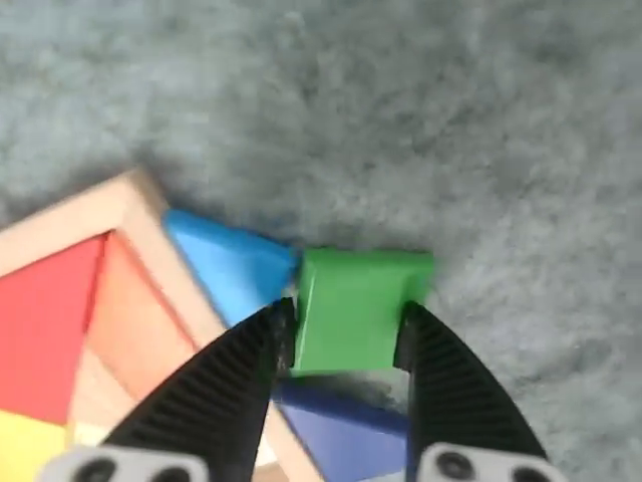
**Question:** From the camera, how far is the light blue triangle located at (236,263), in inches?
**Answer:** approx. 4 inches

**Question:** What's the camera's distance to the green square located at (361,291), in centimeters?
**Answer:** approx. 11 centimeters

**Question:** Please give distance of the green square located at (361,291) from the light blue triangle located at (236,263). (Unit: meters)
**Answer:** approx. 0.03 meters

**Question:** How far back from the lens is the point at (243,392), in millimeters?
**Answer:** approx. 91 millimeters

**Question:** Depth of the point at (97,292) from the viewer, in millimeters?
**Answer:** approx. 117 millimeters

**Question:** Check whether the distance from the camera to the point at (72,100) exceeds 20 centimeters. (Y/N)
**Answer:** N

